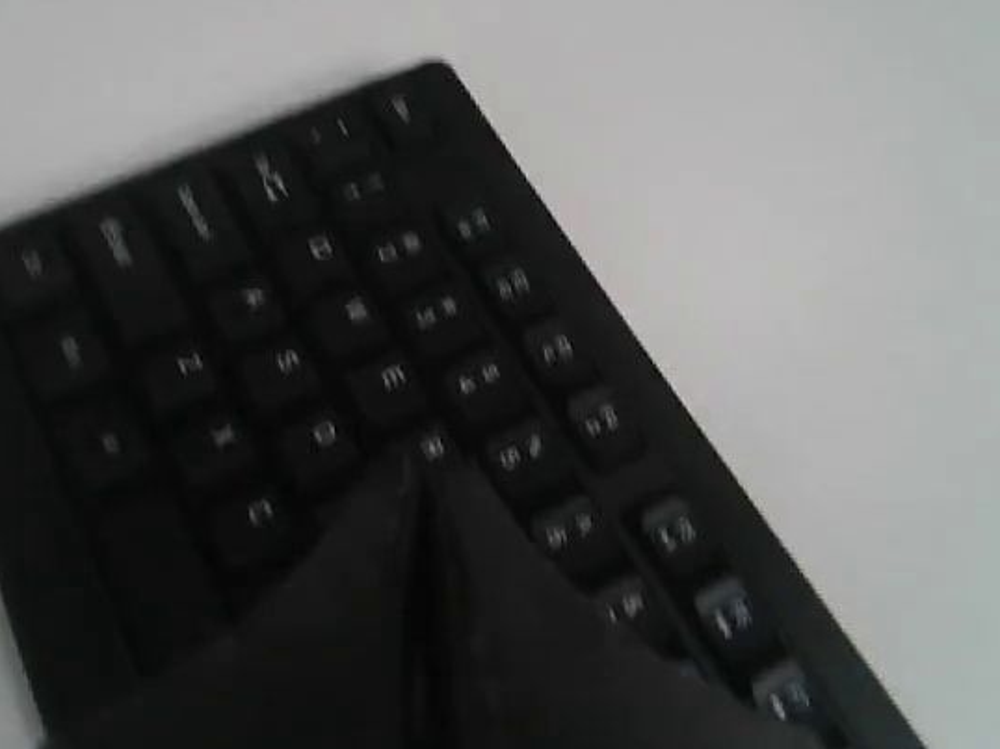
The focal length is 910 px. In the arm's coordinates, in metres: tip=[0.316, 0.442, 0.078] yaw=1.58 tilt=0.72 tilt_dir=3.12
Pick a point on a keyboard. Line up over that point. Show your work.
Keyboard: at (181, 354)
Going straight down, the gripper lands at: (396, 604)
Gap right in the picture ≈ -0.049 m
Gap up in the picture ≈ 0.050 m
Picture right, in the arm's axes = (cos(yaw), sin(yaw)) = (cos(1.58), sin(1.58)) = (-0.009, 1.000)
Picture up, in the arm's axes = (-sin(yaw), cos(yaw)) = (-1.000, -0.009)
Move = gap right × picture right + gap up × picture up = -0.049 × (-0.009, 1.000) + 0.050 × (-1.000, -0.009) = (-0.050, -0.049) m
Target = tip + move = (0.316, 0.442) + (-0.050, -0.049) = (0.266, 0.393) m
Length of the move = √((-0.050)² + (-0.049)²) = 0.070 m
Lined up to begin with (within 0.02 m)? 0.070 ≥ 0.02, so no
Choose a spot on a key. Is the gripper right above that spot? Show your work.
Key: at (136, 289)
Going straight down, the gripper lands at: (396, 604)
Gap right in the picture ≈ -0.060 m
Gap up in the picture ≈ 0.066 m
Picture right, in the arm's axes = (cos(yaw), sin(yaw)) = (cos(1.58), sin(1.58)) = (-0.009, 1.000)
Picture up, in the arm's axes = (-sin(yaw), cos(yaw)) = (-1.000, -0.009)
Move = gap right × picture right + gap up × picture up = -0.060 × (-0.009, 1.000) + 0.066 × (-1.000, -0.009) = (-0.065, -0.061) m
Target = tip + move = (0.316, 0.442) + (-0.065, -0.061) = (0.251, 0.381) m
Length of the move = √((-0.065)² + (-0.061)²) = 0.089 m
Lined up (within 0.02 m)? 0.089 ≥ 0.02, so no
